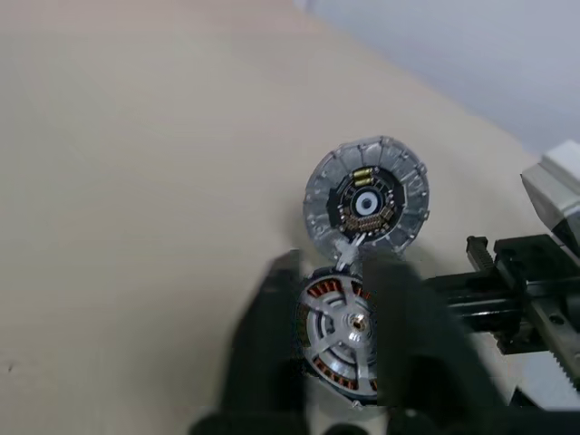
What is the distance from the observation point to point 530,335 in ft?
0.63

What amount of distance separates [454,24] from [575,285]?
60.5cm

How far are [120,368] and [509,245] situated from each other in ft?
0.71

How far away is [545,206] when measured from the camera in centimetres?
17.2

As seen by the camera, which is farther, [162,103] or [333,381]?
[162,103]

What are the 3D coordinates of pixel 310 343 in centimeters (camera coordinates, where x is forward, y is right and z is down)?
(19.9, 1.2, 6.7)

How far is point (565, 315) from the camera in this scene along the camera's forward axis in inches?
6.61

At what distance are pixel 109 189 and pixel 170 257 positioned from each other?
71 mm

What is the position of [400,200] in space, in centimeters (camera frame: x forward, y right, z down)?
(23.7, 7.3, -1.4)

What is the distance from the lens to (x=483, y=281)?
0.656 feet

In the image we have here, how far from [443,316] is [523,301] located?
0.14 m

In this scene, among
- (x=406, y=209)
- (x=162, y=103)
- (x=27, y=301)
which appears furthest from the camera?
(x=162, y=103)

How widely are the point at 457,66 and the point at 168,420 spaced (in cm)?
70.9

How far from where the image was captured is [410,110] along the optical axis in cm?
55.3

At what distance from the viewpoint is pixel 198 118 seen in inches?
13.55

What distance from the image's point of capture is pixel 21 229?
20.8 cm

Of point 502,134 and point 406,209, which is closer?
point 406,209

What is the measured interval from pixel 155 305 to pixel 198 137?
0.17 meters

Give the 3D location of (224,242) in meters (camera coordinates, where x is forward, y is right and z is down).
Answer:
(0.253, -0.046, 0.015)

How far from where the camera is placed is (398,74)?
2.151 feet

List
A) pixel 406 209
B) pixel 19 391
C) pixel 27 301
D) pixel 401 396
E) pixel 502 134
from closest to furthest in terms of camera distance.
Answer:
pixel 401 396, pixel 19 391, pixel 27 301, pixel 406 209, pixel 502 134

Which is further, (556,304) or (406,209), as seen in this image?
(406,209)

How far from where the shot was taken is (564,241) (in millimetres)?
179
